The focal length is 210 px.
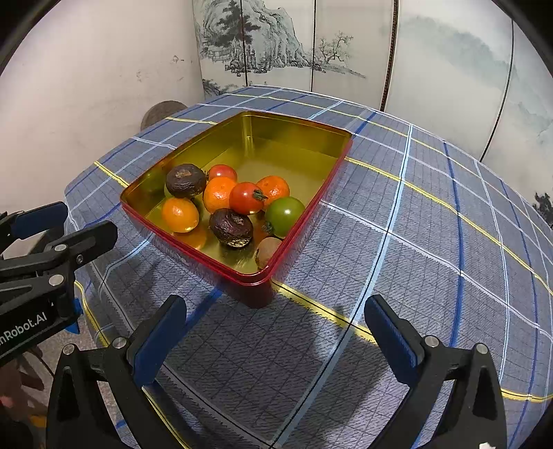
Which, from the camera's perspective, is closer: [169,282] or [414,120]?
[169,282]

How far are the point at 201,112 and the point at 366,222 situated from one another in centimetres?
47.1

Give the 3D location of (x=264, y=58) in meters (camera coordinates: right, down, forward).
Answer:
(-0.058, -1.102, 0.989)

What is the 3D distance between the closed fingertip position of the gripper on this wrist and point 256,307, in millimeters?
35

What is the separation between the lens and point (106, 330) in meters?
0.138

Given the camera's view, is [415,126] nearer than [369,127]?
No

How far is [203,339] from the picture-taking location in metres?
0.140

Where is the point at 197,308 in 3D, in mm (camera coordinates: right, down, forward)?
(-61, 59, 156)

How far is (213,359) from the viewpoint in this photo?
0.130 meters

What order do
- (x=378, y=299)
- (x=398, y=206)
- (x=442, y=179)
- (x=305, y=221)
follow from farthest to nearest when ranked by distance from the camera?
(x=442, y=179)
(x=398, y=206)
(x=305, y=221)
(x=378, y=299)

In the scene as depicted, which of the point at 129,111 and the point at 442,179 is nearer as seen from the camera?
the point at 442,179

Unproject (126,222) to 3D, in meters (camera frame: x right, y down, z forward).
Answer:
(-0.183, -0.015, 0.217)

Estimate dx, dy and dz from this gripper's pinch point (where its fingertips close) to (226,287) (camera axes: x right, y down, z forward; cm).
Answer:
(-3.6, 0.2, 1.9)

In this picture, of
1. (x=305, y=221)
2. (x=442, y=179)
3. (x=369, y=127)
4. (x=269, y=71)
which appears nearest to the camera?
(x=305, y=221)

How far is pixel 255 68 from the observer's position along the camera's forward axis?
3.541 feet

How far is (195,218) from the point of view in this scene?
0.191m

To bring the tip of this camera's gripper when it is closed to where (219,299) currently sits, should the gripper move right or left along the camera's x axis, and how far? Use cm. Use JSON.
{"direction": "left", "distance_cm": 4.5}

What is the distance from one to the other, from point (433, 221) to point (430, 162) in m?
0.180

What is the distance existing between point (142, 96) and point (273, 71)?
97.7 centimetres

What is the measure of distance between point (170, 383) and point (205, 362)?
34mm

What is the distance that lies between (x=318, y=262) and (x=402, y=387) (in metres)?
0.132

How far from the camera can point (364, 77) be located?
68.8cm

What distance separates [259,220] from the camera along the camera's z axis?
0.688ft

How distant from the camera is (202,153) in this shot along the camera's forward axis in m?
0.261

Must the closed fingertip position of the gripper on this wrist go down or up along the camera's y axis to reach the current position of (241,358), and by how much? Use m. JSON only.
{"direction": "down", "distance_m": 0.052}

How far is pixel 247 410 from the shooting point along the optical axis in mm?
106

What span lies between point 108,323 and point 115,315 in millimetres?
16
